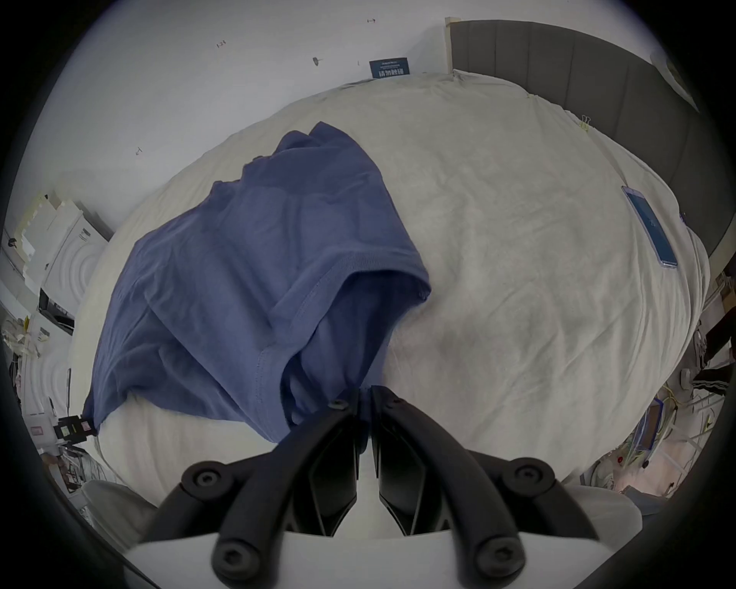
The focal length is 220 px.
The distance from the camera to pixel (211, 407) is 15.0cm.
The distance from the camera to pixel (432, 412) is 11.9cm.
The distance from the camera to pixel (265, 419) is 13.5cm.
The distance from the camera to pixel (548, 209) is 16.7cm.
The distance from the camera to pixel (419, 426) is 6.8cm.
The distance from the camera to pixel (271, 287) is 18.4cm.
